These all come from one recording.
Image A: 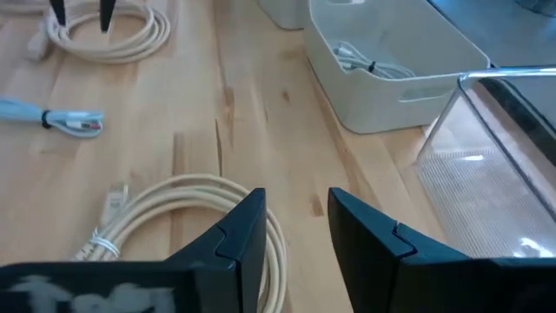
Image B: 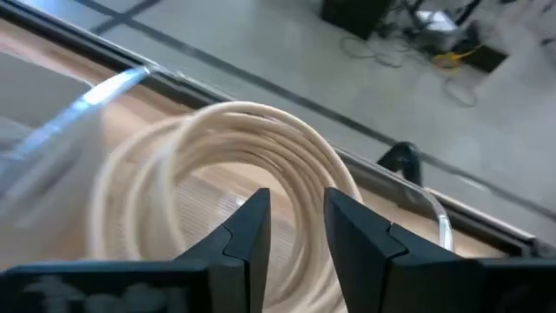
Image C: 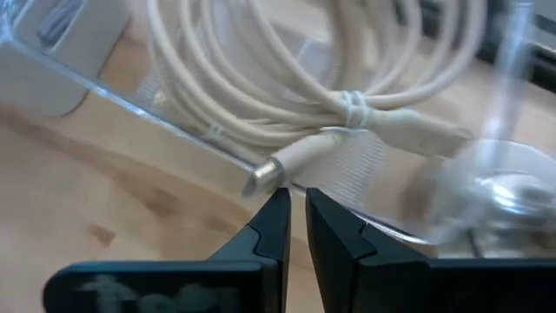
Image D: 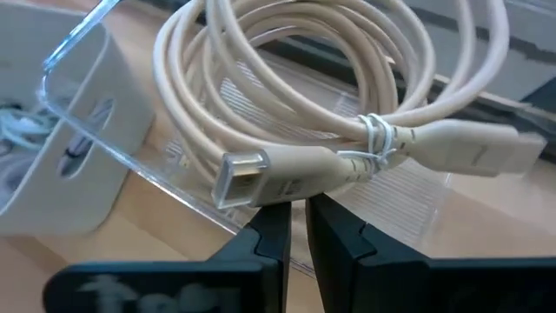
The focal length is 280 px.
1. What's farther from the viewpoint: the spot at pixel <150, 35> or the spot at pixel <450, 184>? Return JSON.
{"estimate": "spot at pixel <150, 35>"}
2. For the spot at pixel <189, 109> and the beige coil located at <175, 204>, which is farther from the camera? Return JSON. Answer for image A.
{"estimate": "spot at pixel <189, 109>"}
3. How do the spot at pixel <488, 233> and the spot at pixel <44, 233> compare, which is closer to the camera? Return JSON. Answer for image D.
{"estimate": "spot at pixel <44, 233>"}
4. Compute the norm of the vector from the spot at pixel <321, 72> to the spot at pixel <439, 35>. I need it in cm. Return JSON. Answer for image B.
{"estimate_cm": 142.8}
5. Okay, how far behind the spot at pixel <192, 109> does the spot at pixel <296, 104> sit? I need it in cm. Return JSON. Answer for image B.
{"estimate_cm": 141.6}
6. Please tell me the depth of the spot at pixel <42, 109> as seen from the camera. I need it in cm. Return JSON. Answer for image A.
{"estimate_cm": 27.6}
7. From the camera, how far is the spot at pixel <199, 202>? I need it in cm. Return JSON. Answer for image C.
{"estimate_cm": 21.6}
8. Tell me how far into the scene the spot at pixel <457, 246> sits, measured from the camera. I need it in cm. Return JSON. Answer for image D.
{"estimate_cm": 18.7}
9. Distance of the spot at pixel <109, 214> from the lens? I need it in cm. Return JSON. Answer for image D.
{"estimate_cm": 20.9}
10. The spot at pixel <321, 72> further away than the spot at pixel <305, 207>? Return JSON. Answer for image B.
{"estimate": true}
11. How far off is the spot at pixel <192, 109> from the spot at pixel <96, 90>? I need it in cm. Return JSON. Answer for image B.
{"estimate_cm": 12.5}
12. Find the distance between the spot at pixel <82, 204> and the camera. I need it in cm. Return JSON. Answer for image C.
{"estimate_cm": 21.1}
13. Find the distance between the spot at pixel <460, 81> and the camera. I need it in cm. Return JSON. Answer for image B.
{"estimate_cm": 249.5}
